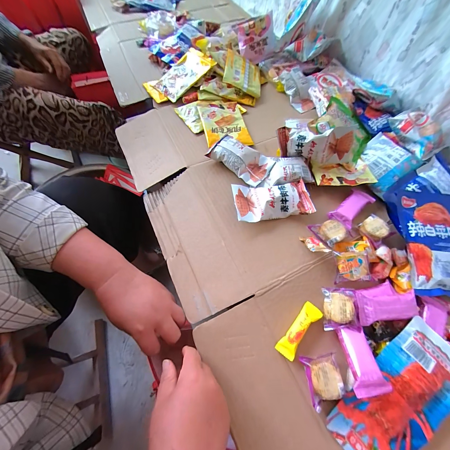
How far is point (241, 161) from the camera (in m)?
0.40
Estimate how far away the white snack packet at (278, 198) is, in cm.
38.0
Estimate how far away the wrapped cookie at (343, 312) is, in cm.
31.1
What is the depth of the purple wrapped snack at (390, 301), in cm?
30.7
